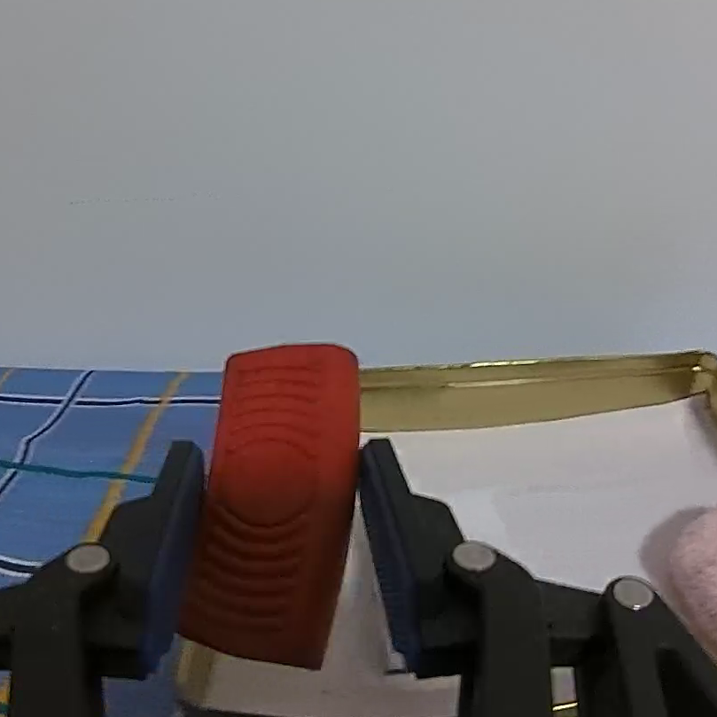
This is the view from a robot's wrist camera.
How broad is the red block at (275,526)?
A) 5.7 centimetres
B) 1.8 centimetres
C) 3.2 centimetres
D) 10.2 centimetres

C

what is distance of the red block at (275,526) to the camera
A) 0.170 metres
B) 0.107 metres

B

